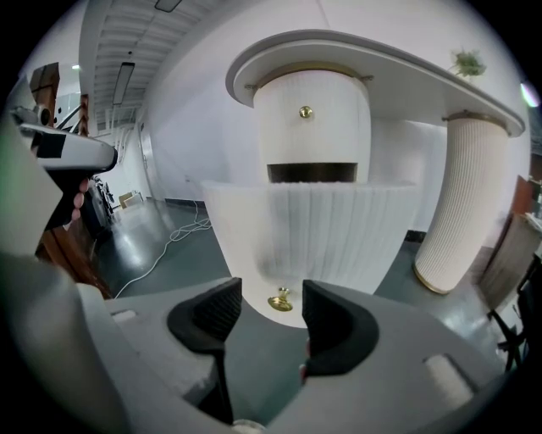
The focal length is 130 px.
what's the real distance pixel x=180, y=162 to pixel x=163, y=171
0.81 metres
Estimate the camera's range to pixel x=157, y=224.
1.28 metres
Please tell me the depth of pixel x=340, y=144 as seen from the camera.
0.25 metres
